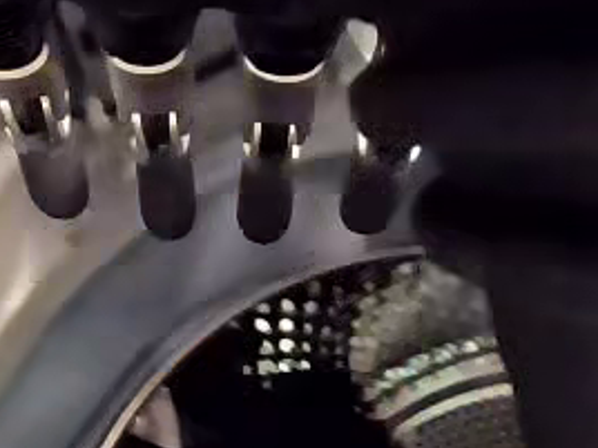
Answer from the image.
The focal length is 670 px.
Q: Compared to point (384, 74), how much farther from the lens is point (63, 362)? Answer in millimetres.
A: Roughly 186mm farther from the camera.
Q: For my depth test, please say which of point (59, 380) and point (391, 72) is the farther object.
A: It's point (59, 380).
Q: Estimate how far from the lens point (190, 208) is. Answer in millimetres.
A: About 184mm.
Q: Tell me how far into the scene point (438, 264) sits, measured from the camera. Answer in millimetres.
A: Roughly 66mm from the viewpoint.
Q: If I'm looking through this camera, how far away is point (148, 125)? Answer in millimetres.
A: About 159mm from the camera.
